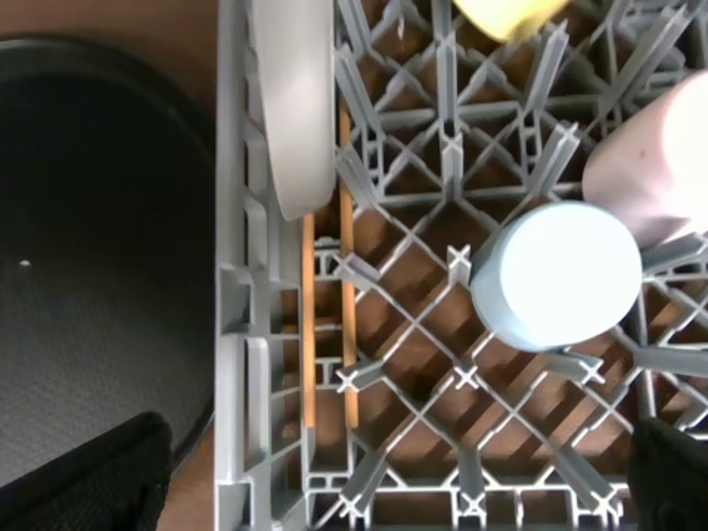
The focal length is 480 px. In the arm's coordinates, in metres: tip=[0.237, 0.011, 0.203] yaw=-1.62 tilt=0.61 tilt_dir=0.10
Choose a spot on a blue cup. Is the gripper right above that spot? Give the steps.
Blue cup: at (556, 278)
Where the gripper would land: (433, 377)
Offset right in the image ≈ 0.054 m
Offset up in the image ≈ 0.046 m
Image right, in the arm's axes = (cos(yaw), sin(yaw)) = (cos(-1.62), sin(-1.62)) = (-0.049, -0.999)
Image up, in the arm's axes = (-sin(yaw), cos(yaw)) = (0.999, -0.049)
Move = offset right × image right + offset up × image up = 0.054 × (-0.049, -0.999) + 0.046 × (0.999, -0.049) = (0.043, -0.056) m
Goal = tip + move = (0.237, 0.011) + (0.043, -0.056) = (0.280, -0.045) m
Length of the move = √(0.043² + (-0.056)²) = 0.071 m
Lined up (within 0.02 m)? 0.071 ≥ 0.02, so no
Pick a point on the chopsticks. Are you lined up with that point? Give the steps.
Chopsticks: at (348, 325)
Where the gripper would land: (433, 377)
Offset right in the image ≈ -0.051 m
Offset up in the image ≈ 0.032 m
Image right, in the arm's axes = (cos(yaw), sin(yaw)) = (cos(-1.62), sin(-1.62)) = (-0.049, -0.999)
Image up, in the arm's axes = (-sin(yaw), cos(yaw)) = (0.999, -0.049)
Move = offset right × image right + offset up × image up = -0.051 × (-0.049, -0.999) + 0.032 × (0.999, -0.049) = (0.034, 0.049) m
Goal = tip + move = (0.237, 0.011) + (0.034, 0.049) = (0.271, 0.060) m
Length of the move = √(0.034² + 0.049²) = 0.060 m
Lined up (within 0.02 m)? 0.060 ≥ 0.02, so no
